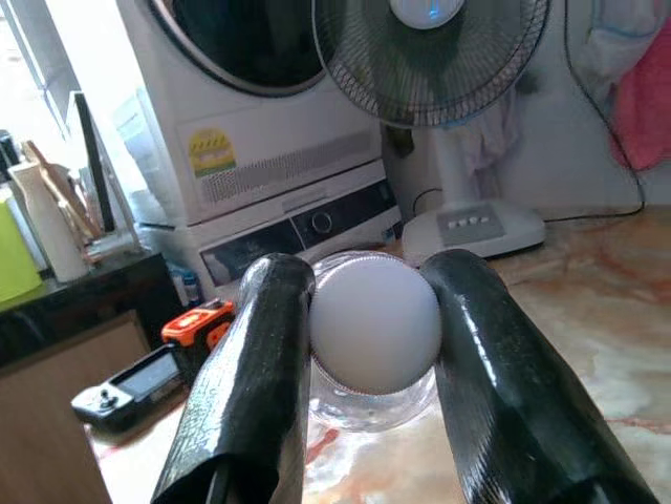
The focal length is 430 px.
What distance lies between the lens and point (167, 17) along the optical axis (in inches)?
29.47

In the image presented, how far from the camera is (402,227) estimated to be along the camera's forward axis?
45.07 inches

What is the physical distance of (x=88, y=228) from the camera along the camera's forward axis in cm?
87.9

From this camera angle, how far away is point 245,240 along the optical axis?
91.8cm

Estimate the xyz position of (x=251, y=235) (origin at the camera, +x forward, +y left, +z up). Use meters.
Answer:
(0.926, 0.187, 0.029)

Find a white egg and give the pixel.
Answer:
[373,323]

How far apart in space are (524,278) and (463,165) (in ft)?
0.95

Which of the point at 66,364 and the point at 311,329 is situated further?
the point at 66,364

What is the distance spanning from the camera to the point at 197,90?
80.0 centimetres

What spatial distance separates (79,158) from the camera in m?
0.92

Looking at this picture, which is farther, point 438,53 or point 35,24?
point 35,24

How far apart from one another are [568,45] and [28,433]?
4.191 feet

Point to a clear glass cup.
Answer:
(371, 405)

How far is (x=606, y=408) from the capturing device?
1.111 ft

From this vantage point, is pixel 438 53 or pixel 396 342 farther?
pixel 438 53

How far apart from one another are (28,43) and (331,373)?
4.903 ft

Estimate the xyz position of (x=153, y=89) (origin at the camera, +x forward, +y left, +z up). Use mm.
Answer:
(759, 329, 286)

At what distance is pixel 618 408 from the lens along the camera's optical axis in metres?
0.34

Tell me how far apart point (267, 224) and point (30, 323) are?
49.7 centimetres
